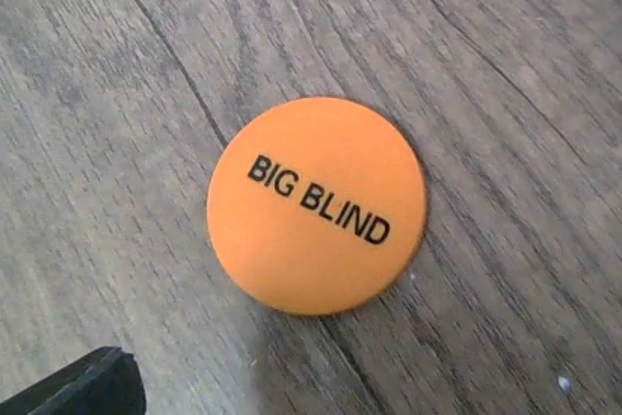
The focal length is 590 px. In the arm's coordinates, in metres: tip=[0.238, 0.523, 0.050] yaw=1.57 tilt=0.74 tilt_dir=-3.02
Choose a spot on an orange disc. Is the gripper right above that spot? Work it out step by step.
Orange disc: pixel (317, 193)
Going straight down, the gripper lands at: (405, 375)
Error right in the image ≈ -0.018 m
Error up in the image ≈ 0.038 m
Image right, in the arm's axes = (cos(yaw), sin(yaw)) = (cos(1.57), sin(1.57)) = (0.001, 1.000)
Image up, in the arm's axes = (-sin(yaw), cos(yaw)) = (-1.000, 0.001)
Move = error right * image right + error up * image up = -0.018 * (0.001, 1.000) + 0.038 * (-1.000, 0.001) = (-0.038, -0.018) m
Goal = tip + move = (0.238, 0.523) + (-0.038, -0.018) = (0.200, 0.505) m
Length of the move = sqrt((-0.038)^2 + (-0.018)^2) = 0.042 m
Lined up (within 0.02 m)? 0.042 >= 0.02, so no
